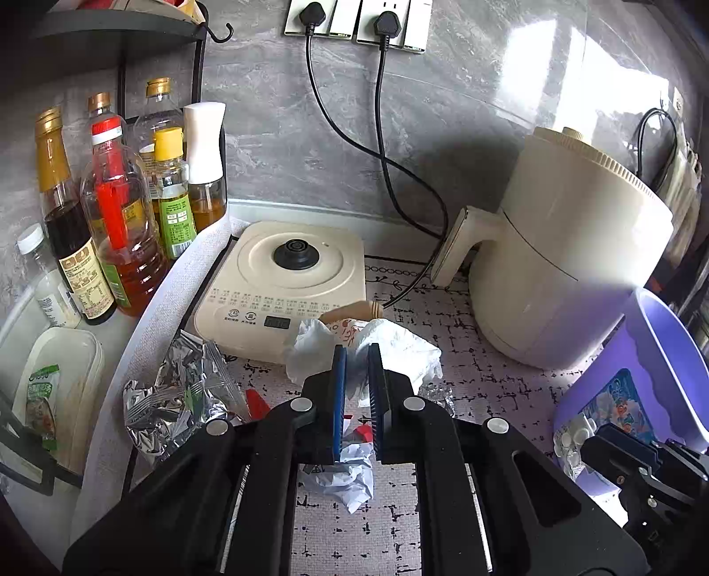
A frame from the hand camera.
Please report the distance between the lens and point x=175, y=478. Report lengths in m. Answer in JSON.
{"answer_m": 0.044}

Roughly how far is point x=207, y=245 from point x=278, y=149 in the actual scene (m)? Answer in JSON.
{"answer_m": 0.163}

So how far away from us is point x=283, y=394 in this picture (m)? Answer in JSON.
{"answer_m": 0.222}

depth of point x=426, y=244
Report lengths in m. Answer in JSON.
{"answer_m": 0.408}

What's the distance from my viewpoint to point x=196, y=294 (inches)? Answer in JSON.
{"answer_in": 11.6}

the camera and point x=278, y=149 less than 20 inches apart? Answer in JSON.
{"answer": true}

